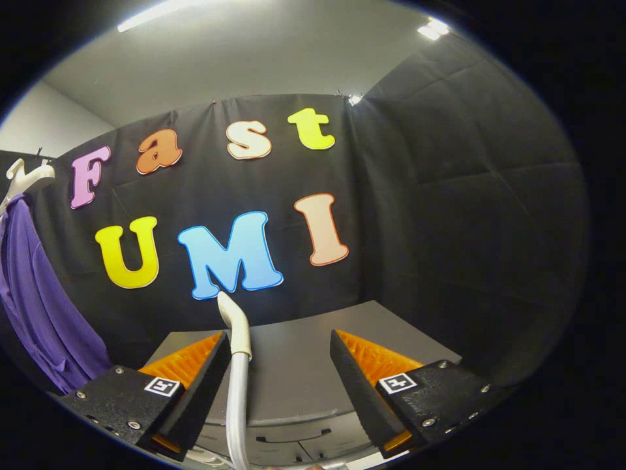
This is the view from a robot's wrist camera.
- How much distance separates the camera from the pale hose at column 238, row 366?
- 21.8 centimetres
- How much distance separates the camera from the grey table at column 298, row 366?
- 26.9 centimetres
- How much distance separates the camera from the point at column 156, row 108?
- 72.7 centimetres
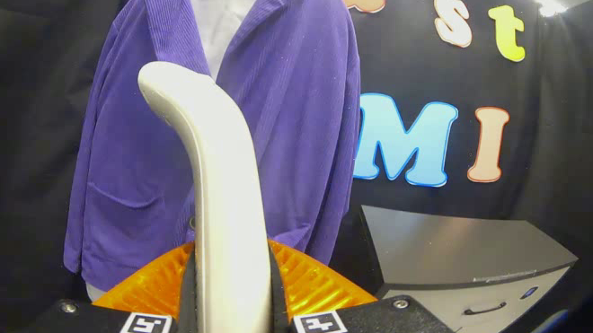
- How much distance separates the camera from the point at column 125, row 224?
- 33.8 centimetres
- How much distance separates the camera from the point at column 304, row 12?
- 30.4 centimetres
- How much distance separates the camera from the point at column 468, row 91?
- 87.2 centimetres
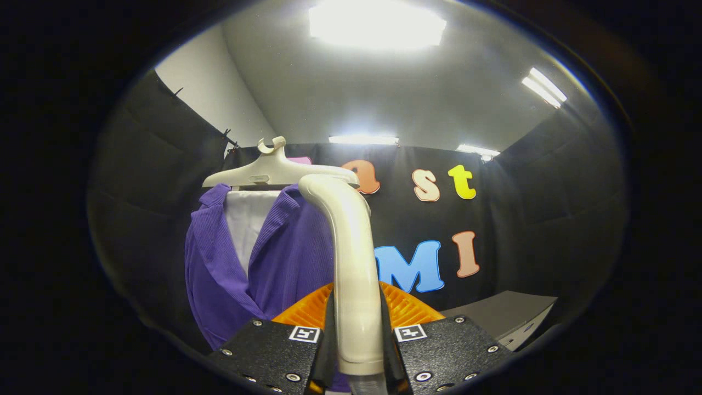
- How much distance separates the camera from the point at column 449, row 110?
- 207.9 centimetres
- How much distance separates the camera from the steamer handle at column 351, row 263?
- 11.5 centimetres
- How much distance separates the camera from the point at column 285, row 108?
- 230.6 centimetres
